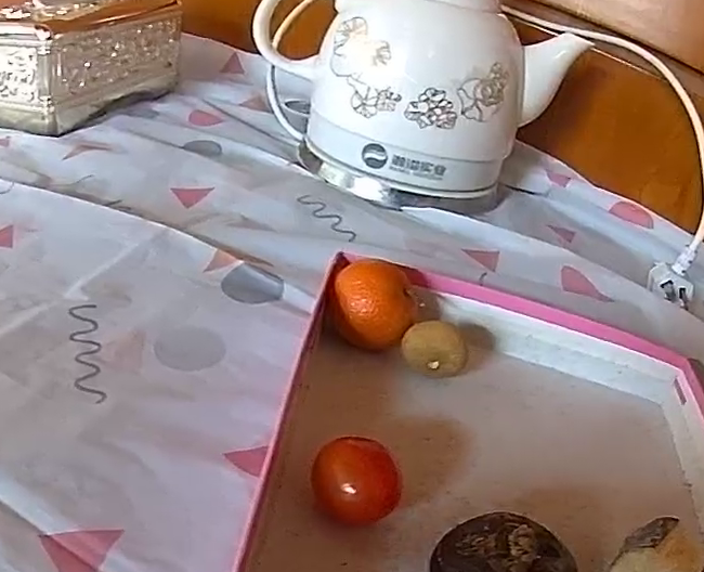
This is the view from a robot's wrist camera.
the point at 634,193 depth from viewpoint = 52.9cm
depth to the point at 285,293 = 32.1cm
farther from viewpoint the point at 173,169 vs the point at 141,1 = The point at 141,1
the point at 326,18 → the point at 285,293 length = 36.9cm
the point at 310,16 distance to camera = 58.4cm
depth to the point at 553,178 = 52.9cm
